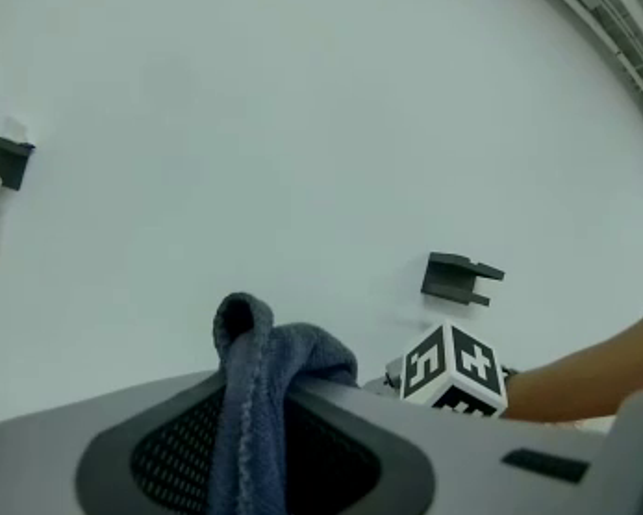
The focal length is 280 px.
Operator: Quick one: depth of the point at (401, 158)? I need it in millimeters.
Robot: 649 mm
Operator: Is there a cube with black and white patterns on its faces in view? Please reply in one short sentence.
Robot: Yes, there is a cube with black and white patterns near a person's arm.
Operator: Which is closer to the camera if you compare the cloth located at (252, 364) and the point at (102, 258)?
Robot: the cloth located at (252, 364)
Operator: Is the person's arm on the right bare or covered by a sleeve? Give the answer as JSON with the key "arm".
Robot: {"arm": "bare"}
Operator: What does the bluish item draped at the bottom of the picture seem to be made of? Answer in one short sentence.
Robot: It seems to be made of a soft, fuzzy fabric.
